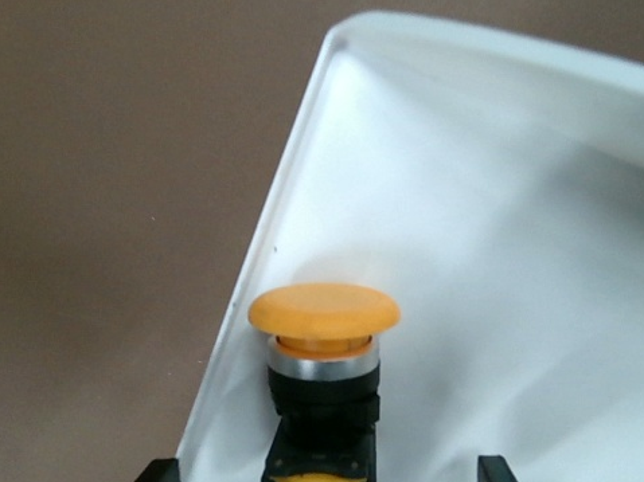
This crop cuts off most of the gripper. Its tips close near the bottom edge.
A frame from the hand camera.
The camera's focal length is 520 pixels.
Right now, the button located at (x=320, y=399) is 41 mm from the gripper tips.
